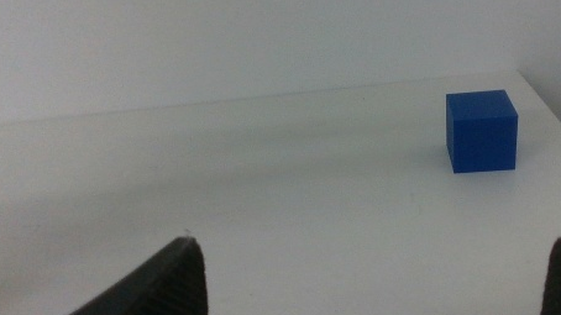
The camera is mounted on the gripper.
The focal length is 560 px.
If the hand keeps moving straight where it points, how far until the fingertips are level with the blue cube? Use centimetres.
31.8

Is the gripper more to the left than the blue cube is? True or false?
true

